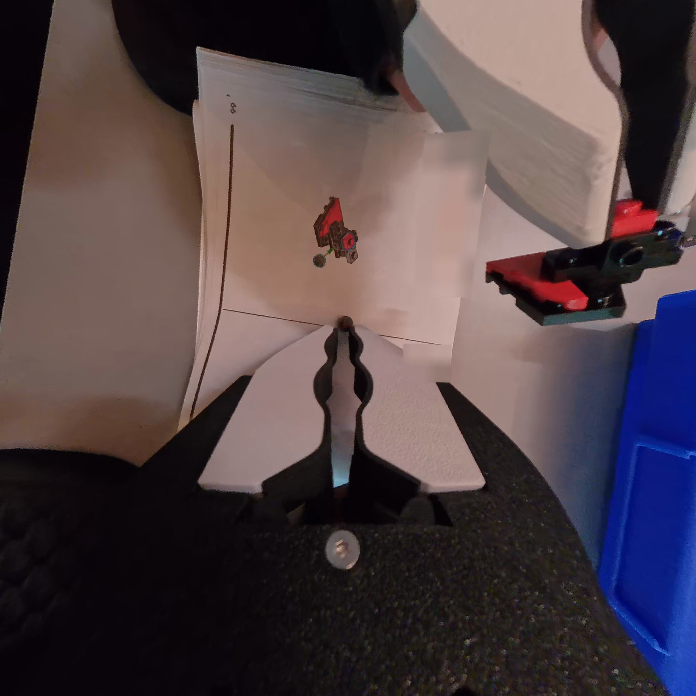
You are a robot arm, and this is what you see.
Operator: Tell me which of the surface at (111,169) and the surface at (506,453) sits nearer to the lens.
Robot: The surface at (506,453)
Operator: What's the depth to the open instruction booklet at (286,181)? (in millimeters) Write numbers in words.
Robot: One hundred forty-four millimetres
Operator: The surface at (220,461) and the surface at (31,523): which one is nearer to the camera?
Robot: The surface at (220,461)
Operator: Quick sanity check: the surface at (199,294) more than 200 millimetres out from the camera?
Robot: No
